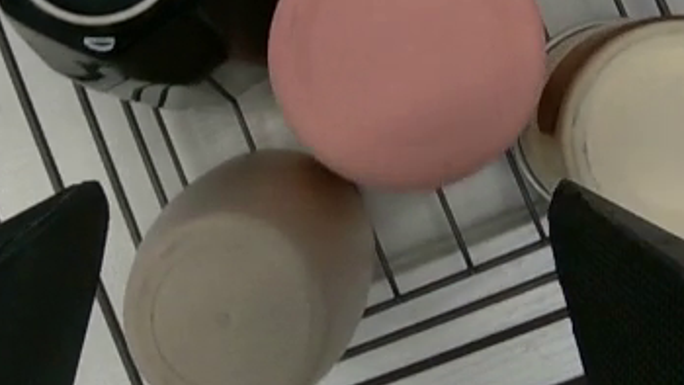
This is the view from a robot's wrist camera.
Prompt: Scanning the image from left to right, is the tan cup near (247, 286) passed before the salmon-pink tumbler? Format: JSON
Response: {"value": "yes"}

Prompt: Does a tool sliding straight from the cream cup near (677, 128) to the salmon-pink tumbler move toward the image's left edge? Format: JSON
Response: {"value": "yes"}

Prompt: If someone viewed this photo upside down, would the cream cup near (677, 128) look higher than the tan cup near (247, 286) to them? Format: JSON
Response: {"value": "no"}

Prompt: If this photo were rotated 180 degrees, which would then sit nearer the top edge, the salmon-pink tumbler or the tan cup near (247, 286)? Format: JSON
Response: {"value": "the tan cup"}

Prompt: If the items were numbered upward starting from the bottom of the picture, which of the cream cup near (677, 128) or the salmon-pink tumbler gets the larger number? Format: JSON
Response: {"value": "the salmon-pink tumbler"}

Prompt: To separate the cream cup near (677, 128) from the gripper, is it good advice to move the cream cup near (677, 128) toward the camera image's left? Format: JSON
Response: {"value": "no"}

